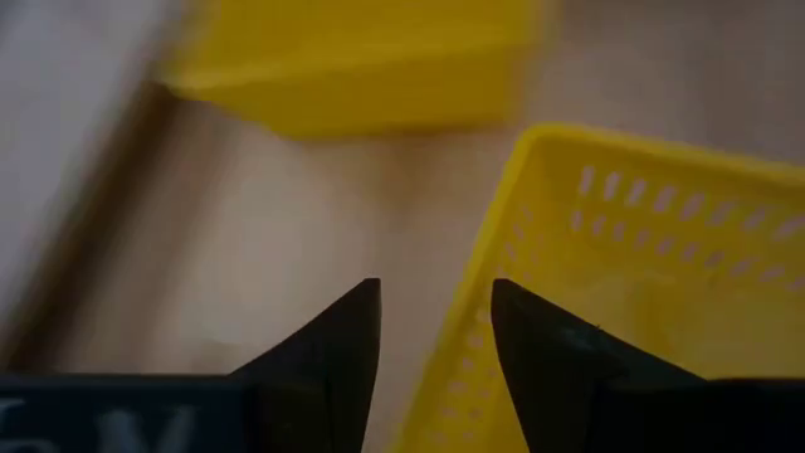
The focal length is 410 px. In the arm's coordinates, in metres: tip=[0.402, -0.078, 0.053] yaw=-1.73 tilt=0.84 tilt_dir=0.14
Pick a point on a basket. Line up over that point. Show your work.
Basket: at (325, 68)
Spot straight below the gripper: (472, 332)
Offset right in the image ≈ -0.041 m
Offset up in the image ≈ 0.094 m
Image right, in the arm's axes = (cos(yaw), sin(yaw)) = (cos(-1.73), sin(-1.73)) = (-0.159, -0.987)
Image up, in the arm's axes = (-sin(yaw), cos(yaw)) = (0.987, -0.159)
Move = offset right * image right + offset up * image up = -0.041 * (-0.159, -0.987) + 0.094 * (0.987, -0.159) = (0.099, 0.026) m
Goal = tip + move = (0.402, -0.078) + (0.099, 0.026) = (0.501, -0.052) m
Distance to move = sqrt(0.099^2 + 0.026^2) = 0.102 m
Lined up to begin with (within 0.02 m)? 0.102 >= 0.02, so no
